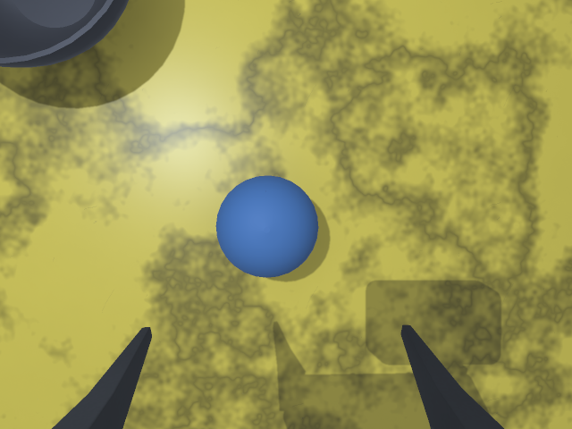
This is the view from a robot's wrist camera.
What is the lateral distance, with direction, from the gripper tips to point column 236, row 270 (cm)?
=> Left: 3.1 cm.
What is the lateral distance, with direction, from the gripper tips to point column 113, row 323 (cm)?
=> Left: 12.2 cm.
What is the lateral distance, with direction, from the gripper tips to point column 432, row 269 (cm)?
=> Right: 11.8 cm.
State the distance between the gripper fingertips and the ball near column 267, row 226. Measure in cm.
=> About 9.0 cm.
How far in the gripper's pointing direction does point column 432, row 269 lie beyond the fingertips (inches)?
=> About 5.3 in.
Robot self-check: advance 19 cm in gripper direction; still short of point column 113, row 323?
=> No.
